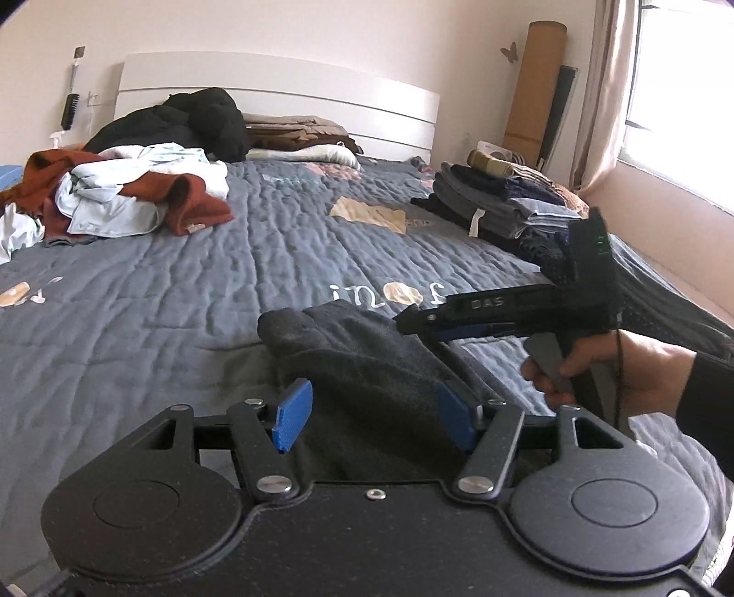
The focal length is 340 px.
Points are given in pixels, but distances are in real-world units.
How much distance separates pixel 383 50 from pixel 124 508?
1.903 metres

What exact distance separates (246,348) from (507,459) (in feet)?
0.887

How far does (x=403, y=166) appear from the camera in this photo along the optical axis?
5.368 ft

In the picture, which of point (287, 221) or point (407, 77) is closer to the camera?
point (287, 221)

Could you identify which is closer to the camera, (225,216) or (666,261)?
(225,216)

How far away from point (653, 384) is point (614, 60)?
71.97 inches

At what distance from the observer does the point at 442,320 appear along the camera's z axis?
24.5cm

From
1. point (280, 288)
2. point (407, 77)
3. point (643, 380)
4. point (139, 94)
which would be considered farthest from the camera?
point (407, 77)

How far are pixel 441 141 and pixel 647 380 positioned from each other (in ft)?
6.156

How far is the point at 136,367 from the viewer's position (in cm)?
23.2

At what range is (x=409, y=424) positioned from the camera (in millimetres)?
206

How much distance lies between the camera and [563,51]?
1393 mm

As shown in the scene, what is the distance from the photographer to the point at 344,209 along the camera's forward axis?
783 millimetres

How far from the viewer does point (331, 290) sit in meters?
0.423

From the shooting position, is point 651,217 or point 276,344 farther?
point 651,217

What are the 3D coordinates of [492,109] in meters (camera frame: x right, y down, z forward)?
(0.720, -1.193, 1.785)

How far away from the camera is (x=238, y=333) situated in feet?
1.014

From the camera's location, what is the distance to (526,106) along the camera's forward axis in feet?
5.438

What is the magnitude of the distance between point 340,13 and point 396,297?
1.624m

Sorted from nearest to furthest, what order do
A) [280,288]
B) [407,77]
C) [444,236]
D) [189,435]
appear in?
1. [189,435]
2. [280,288]
3. [444,236]
4. [407,77]

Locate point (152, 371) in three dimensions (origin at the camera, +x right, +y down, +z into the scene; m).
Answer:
(-0.183, 0.055, 0.234)

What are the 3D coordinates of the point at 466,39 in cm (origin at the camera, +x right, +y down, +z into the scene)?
(52.4, -152.9, 150.2)

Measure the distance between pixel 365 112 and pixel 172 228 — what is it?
136.1 centimetres
